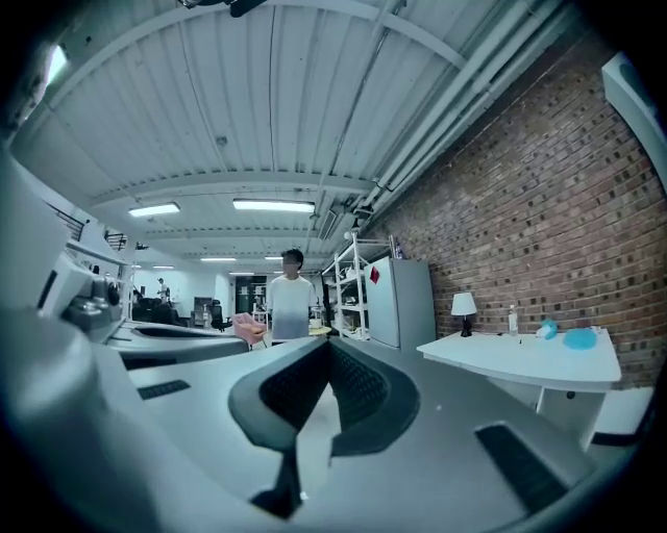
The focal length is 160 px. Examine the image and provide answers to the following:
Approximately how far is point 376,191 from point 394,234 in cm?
69.9

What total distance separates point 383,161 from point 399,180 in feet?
1.46

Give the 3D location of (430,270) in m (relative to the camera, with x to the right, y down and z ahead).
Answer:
(1.105, 0.089, 1.562)

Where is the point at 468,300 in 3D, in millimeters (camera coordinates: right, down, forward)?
(1091, 304, 993)

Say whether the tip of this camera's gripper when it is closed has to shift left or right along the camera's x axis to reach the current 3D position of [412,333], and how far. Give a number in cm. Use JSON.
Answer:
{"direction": "right", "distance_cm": 77.0}

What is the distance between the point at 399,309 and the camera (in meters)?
1.33

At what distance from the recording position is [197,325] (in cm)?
477.0

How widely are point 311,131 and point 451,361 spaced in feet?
7.71

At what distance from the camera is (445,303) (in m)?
1.36

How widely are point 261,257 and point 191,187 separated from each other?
10.271ft

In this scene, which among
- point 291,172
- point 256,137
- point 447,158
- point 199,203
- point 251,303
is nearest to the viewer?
point 447,158

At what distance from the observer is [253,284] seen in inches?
195.77

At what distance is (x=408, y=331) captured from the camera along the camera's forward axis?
51.13 inches

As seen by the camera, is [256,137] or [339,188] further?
[339,188]

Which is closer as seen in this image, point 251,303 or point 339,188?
point 339,188

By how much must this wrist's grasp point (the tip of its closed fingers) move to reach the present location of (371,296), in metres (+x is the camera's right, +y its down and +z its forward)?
(0.458, 0.326, 1.583)

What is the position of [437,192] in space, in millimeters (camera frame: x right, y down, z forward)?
(1141, -754, 1416)

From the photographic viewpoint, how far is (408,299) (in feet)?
4.50

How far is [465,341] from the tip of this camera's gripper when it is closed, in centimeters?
138.0

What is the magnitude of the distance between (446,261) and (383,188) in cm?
122.0

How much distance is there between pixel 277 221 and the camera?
331.7 cm

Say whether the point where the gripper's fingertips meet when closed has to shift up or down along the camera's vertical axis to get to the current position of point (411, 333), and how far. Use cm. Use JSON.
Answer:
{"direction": "down", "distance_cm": 61.7}

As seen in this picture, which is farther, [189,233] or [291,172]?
[189,233]

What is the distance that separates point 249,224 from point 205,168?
69.84 inches

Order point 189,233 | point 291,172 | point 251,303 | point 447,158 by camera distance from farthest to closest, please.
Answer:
point 251,303 → point 189,233 → point 291,172 → point 447,158

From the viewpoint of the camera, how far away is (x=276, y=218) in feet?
10.46

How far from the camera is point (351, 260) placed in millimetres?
2723
